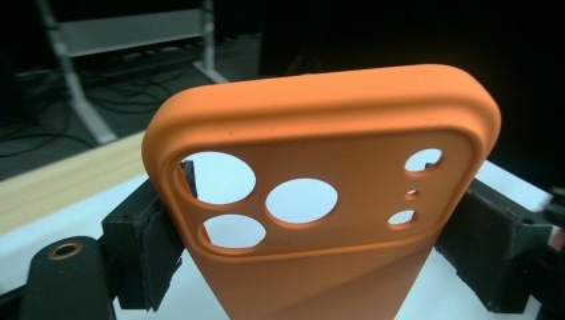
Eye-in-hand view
Q: Which is at a greater distance from the camera, pixel (252,211) or pixel (65,100)? Answer in a sentence.
A: Comparing pixel (252,211) with pixel (65,100), the object at greater depth is pixel (65,100).
Q: How far is pixel (131,94) located from pixel (20,88)? Answer in a sentence.
A: The real-world distance between pixel (131,94) and pixel (20,88) is approximately 521 mm.
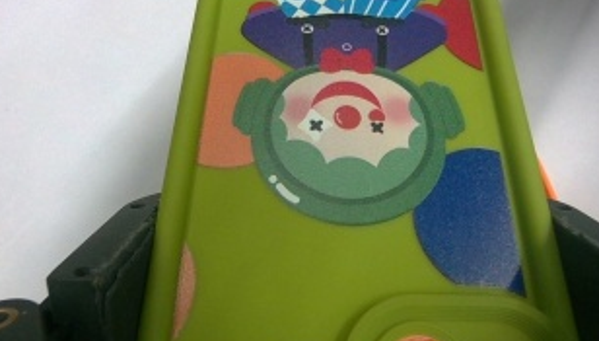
Q: Which is at a greater distance from the camera, pixel (580,123) or pixel (477,0)? Answer in a sentence.
A: Comparing pixel (580,123) with pixel (477,0), the object at greater depth is pixel (580,123).
Q: How far is pixel (580,123) located from pixel (477,0)? Answer in a sentence.
A: The real-world distance between pixel (580,123) and pixel (477,0) is approximately 137 mm.
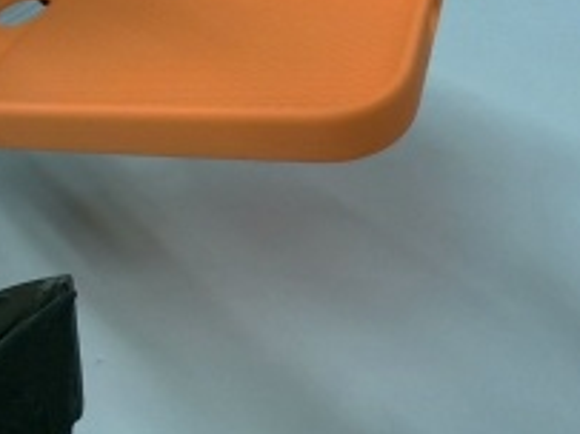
Q: Which is at a greater distance from the camera, pixel (404,301) or pixel (444,144)? Answer in a sentence.
A: Comparing pixel (404,301) with pixel (444,144), the object at greater depth is pixel (444,144).
Q: How far is pixel (444,144) located from pixel (272,61)? Answer in a sentence.
A: The real-world distance between pixel (444,144) and pixel (272,61) is approximately 97 mm.
